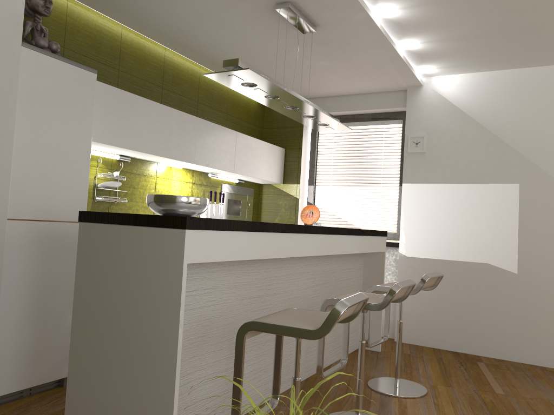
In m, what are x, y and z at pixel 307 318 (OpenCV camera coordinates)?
(0.13, 0.46, 2.01)

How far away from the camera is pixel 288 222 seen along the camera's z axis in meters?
5.77

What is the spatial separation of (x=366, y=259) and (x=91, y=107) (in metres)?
2.78

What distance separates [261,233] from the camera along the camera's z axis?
99.0 inches

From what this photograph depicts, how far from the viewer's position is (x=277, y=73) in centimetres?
488

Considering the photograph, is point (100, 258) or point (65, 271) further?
point (65, 271)

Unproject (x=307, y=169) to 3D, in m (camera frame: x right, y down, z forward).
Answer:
(0.38, -0.46, 5.90)

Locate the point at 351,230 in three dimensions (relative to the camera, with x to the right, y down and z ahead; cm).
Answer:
(58, 18, 370)

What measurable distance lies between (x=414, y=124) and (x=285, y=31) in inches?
74.4

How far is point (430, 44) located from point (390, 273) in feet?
7.69

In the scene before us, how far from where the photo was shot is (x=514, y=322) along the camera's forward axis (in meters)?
4.44

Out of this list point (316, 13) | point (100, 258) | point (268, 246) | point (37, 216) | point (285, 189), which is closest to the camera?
point (100, 258)

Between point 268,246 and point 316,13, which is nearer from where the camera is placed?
point 268,246

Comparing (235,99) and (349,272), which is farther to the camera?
(235,99)

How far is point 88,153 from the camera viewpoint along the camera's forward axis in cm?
317

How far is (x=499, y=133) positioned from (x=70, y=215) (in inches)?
152

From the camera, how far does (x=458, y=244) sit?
472 cm

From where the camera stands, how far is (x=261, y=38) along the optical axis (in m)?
3.99

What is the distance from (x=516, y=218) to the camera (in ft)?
14.7

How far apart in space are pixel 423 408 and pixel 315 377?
32.7 inches

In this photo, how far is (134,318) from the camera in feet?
6.85

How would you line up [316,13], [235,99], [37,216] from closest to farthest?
[37,216] < [316,13] < [235,99]

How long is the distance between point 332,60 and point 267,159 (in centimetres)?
148
